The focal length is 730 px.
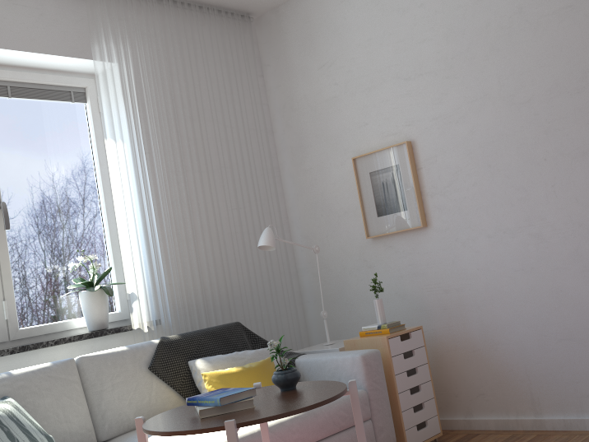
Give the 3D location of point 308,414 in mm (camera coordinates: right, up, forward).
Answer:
(62, -871, 3305)

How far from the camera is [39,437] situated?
2927 millimetres

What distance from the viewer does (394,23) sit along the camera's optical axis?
4.40m

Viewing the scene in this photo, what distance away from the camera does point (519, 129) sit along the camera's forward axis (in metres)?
3.89

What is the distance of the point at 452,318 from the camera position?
13.9 feet

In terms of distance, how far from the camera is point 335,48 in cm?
473

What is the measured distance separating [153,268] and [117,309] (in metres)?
0.38

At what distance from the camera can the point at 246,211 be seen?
474 cm

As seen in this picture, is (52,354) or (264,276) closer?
(52,354)

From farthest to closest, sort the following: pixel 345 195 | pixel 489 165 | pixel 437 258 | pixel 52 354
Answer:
pixel 345 195, pixel 437 258, pixel 489 165, pixel 52 354

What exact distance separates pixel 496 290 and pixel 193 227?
70.7 inches

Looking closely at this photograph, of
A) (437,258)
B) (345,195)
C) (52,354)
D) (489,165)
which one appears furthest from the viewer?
(345,195)

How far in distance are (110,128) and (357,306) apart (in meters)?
1.89

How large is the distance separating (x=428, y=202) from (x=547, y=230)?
29.6 inches

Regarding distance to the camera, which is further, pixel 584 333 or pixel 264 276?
pixel 264 276

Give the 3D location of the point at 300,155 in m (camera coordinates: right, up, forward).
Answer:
(0.04, 0.45, 4.99)

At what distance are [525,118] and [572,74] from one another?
13.0 inches

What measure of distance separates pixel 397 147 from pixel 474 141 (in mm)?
496

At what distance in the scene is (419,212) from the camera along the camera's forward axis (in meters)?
4.29

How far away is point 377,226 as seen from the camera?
4521mm

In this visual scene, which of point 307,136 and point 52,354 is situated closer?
point 52,354

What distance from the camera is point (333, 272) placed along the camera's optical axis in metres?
4.84

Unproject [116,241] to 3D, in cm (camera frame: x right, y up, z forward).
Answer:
(-104, -12, 433)
